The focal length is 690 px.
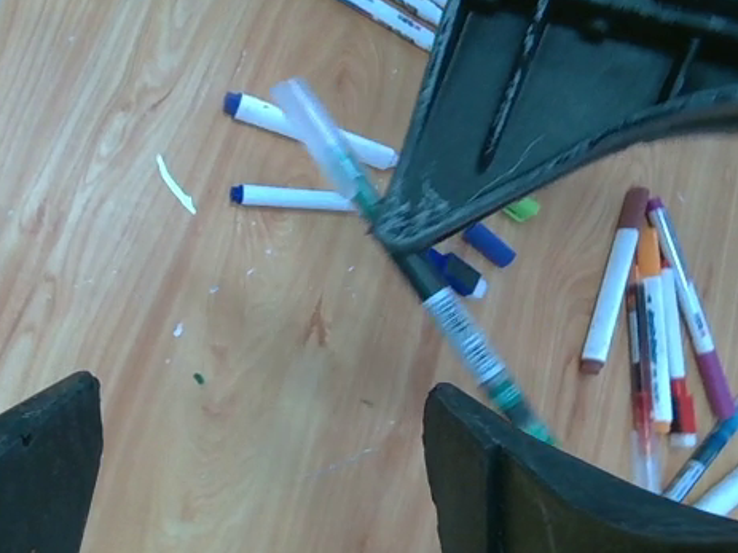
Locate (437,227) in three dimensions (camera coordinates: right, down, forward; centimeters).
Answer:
(1.9, -1.4, 20.5)

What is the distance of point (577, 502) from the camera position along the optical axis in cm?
8.3

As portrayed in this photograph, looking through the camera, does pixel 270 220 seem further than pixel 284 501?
Yes

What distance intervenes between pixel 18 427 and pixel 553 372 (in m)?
0.340

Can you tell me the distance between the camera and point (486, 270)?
0.397m

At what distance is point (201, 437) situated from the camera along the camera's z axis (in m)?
0.313

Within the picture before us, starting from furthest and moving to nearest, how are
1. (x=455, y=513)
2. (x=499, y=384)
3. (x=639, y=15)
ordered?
(x=499, y=384) > (x=639, y=15) > (x=455, y=513)

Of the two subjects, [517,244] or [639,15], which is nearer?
[639,15]

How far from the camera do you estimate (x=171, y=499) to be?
30.2 cm

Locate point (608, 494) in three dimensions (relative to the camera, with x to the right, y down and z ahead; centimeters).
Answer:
(2.9, 2.7, 8.7)

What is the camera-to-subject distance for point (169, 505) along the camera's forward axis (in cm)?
30.1

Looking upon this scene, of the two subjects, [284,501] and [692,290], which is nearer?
[284,501]

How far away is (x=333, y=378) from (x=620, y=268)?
192 millimetres

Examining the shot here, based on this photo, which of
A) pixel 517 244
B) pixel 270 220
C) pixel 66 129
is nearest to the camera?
pixel 66 129

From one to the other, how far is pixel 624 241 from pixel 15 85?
0.347 m

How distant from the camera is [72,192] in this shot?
0.309 metres

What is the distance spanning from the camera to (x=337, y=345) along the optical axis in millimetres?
350

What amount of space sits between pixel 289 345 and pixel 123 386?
8.3 centimetres

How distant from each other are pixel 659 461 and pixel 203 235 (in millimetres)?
294

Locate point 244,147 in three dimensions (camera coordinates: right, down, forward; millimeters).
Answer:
(-64, -66, 350)

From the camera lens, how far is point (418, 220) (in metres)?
0.206

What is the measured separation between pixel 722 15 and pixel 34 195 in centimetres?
27.0

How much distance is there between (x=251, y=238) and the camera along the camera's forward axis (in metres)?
0.342
